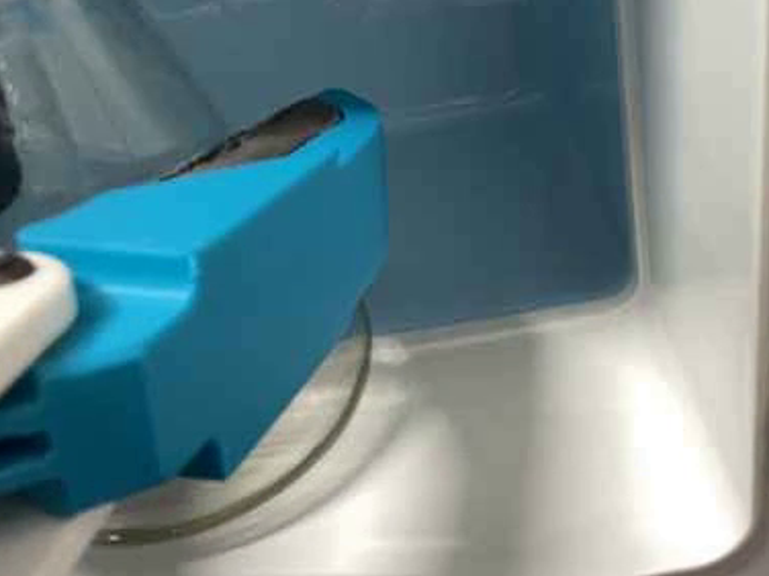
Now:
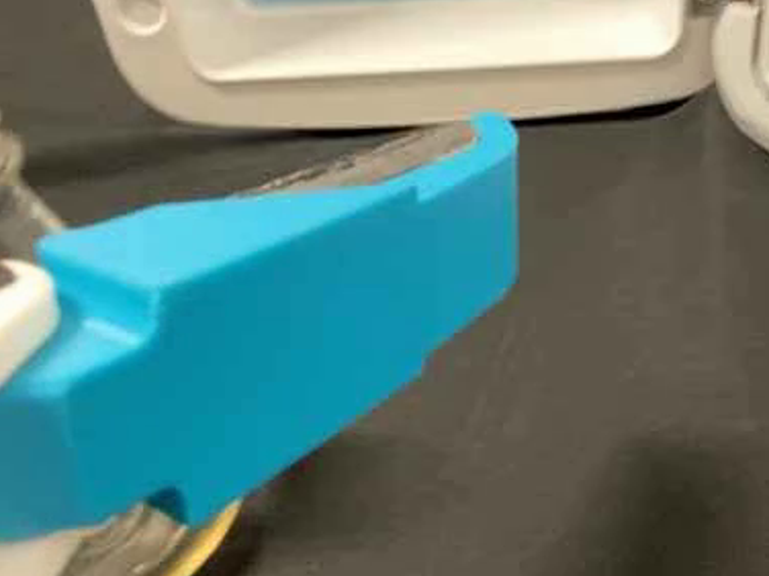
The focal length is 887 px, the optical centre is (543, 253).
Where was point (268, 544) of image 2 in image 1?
out of view
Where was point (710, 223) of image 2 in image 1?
out of view
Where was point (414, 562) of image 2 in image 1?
out of view
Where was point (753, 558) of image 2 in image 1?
out of view
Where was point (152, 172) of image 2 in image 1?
out of view
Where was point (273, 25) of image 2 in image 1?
out of view
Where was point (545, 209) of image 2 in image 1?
out of view
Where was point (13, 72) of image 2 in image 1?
out of view
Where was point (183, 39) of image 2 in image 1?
out of view
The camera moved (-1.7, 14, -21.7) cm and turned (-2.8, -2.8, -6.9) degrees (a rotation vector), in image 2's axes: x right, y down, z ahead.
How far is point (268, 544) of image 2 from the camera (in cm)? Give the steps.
In image 1: out of view, so can't triangulate
Depth by eye ≈ 22.2 cm
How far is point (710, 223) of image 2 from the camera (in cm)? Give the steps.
In image 1: out of view, so can't triangulate
Depth by eye ≈ 32.4 cm
